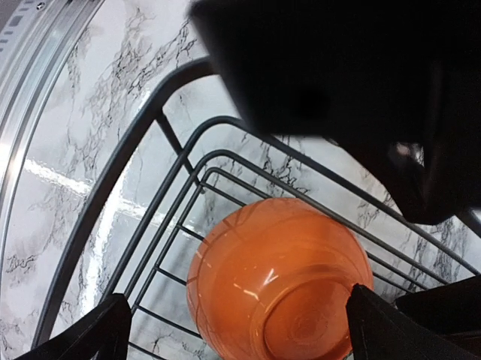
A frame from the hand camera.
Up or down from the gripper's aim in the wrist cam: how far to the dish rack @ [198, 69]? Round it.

Around 0.08 m up, I think.

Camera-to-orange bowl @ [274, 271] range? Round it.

Roughly 0.10 m.

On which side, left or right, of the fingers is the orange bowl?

Pretty sure it's right.

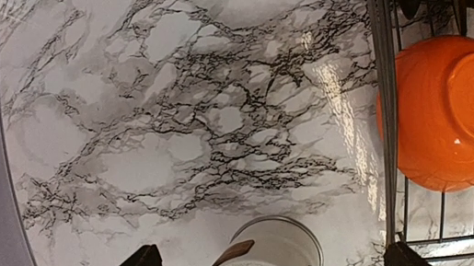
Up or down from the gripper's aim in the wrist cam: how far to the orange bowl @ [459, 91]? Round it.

Around 0.03 m up, I think.

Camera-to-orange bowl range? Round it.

Roughly 0.16 m.

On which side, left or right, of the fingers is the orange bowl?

Pretty sure it's right.

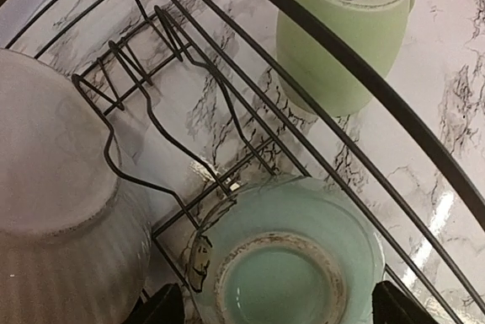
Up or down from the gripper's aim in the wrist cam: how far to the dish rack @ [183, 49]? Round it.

Around 0.08 m up, I think.

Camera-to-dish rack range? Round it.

Roughly 0.22 m.

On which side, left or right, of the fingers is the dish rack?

Pretty sure it's left.

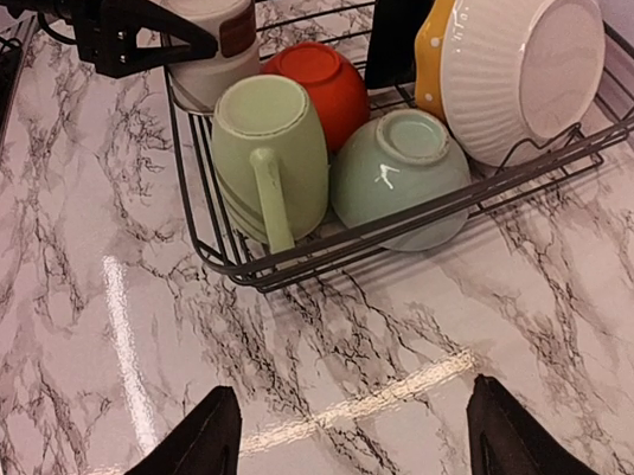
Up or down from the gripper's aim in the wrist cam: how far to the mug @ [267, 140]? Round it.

Around 0.02 m up, I think.

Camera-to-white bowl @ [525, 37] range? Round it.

Roughly 0.25 m.

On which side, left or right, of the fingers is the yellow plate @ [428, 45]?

Pretty sure it's right.

